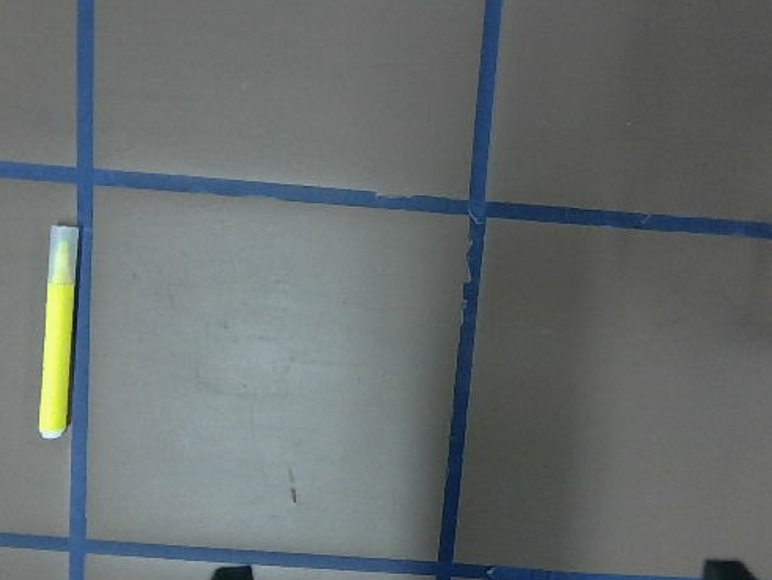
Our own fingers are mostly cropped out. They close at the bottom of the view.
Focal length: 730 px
If the gripper moves 10 centimeters in the direction it points, is it still short of the pen @ <54, 408>, or not? Yes or no? yes
Checking alignment with the pen @ <54, 408>: does the arm go left or right? left
